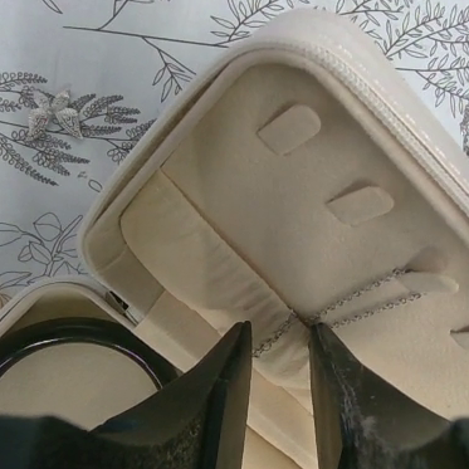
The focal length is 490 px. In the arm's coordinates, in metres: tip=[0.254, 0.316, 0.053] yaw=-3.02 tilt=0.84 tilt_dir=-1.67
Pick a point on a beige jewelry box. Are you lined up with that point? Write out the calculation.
Beige jewelry box: at (297, 181)
Going straight down, the gripper lands at: (281, 336)
Offset right in the picture ≈ -0.005 m (measured in the arm's xy plane; from this camera angle, the point appears right of the landing spot)
Offset up in the picture ≈ 0.042 m
Picture right, in the arm's axes = (cos(yaw), sin(yaw)) = (cos(-3.02), sin(-3.02)) = (-0.993, -0.121)
Picture up, in the arm's axes = (-sin(yaw), cos(yaw)) = (0.121, -0.993)
Move = offset right * picture right + offset up * picture up = -0.005 * (-0.993, -0.121) + 0.042 * (0.121, -0.993) = (0.010, -0.041) m
Goal = tip + move = (0.254, 0.316) + (0.010, -0.041) = (0.264, 0.275) m
Length of the move = sqrt(0.010^2 + (-0.041)^2) = 0.042 m
Lined up (within 0.02 m)? 0.042 >= 0.02, so no
